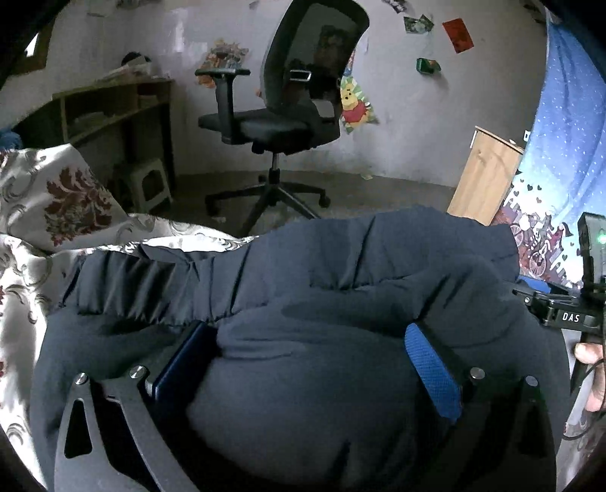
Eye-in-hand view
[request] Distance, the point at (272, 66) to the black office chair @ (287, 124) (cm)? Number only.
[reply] 20.9
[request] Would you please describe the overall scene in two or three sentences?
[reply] A gripper is pressed up against a large piece of dark fabric that fills the foreground, with pale patterned cloth beside it. Behind it is a room with a black office chair, a desk, a small stool and a light wooden piece of furniture. Some colourful decorations hang on the plain wall, and a blue patterned curtain hangs on the right.
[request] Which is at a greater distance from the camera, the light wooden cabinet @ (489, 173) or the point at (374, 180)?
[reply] point at (374, 180)
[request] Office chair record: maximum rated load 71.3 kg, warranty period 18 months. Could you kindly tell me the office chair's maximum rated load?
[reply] 71.3 kg
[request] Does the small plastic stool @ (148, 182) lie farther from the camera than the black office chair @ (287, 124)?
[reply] Yes.
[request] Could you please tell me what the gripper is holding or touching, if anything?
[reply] Dark, padded-looking fabric
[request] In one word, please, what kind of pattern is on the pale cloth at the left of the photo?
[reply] Floral
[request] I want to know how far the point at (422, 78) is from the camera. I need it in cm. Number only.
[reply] 127.1
